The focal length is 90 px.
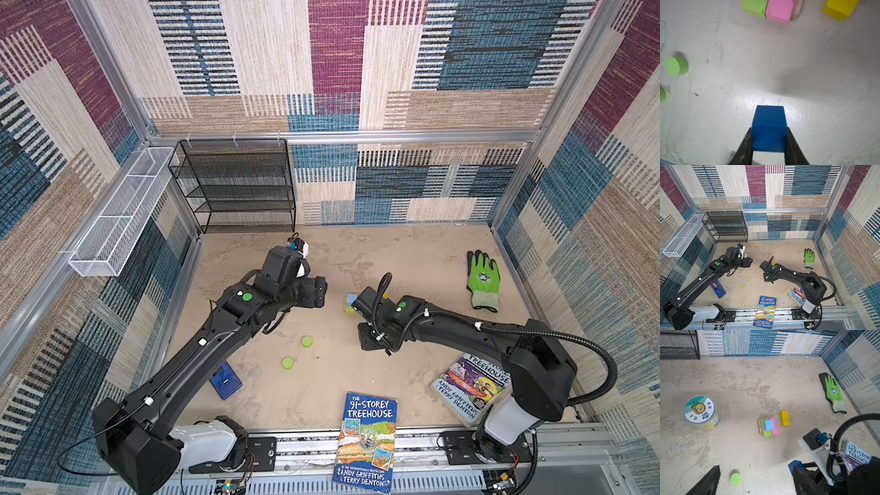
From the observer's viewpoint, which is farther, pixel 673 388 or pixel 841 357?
pixel 841 357

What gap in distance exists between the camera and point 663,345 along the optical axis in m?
0.281

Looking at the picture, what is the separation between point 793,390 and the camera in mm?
500

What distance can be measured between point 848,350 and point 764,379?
22.05 inches

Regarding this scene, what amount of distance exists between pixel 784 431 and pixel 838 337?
672 mm

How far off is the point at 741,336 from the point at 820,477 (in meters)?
0.555

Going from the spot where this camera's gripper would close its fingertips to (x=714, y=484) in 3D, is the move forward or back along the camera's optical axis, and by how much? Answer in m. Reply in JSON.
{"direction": "back", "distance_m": 0.019}

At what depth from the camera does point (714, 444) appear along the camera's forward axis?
28.8 cm

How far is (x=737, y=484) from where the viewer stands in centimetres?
26.4

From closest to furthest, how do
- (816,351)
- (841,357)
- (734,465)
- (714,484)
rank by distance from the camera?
(714,484)
(734,465)
(841,357)
(816,351)

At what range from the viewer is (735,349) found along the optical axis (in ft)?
1.465

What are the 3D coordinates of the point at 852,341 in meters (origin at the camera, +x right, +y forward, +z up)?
(0.469, 0.600, 0.382)

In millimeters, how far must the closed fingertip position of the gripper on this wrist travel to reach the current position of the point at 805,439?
154

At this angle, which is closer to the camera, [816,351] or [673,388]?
[673,388]

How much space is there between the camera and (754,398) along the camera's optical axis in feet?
1.319

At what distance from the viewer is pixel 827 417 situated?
0.509 metres

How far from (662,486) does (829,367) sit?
1.004 meters

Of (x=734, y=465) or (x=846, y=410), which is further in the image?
(x=846, y=410)

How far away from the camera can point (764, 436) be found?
0.331 meters

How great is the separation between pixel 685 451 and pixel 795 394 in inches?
19.65

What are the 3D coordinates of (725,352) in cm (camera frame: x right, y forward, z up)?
(-22.8, 43.7, 28.8)

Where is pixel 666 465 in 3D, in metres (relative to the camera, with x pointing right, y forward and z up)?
(-0.294, 0.226, -0.141)

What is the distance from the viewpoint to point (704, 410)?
0.763ft

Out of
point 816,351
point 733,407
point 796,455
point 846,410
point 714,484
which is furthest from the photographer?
point 816,351

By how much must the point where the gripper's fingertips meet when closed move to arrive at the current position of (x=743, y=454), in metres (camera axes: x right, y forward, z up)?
(-0.078, 0.216, -0.085)

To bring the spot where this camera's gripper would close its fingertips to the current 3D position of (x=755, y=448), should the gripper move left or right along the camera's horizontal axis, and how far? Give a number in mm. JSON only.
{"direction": "left", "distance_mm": 39}

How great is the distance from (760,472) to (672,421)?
13.20 inches
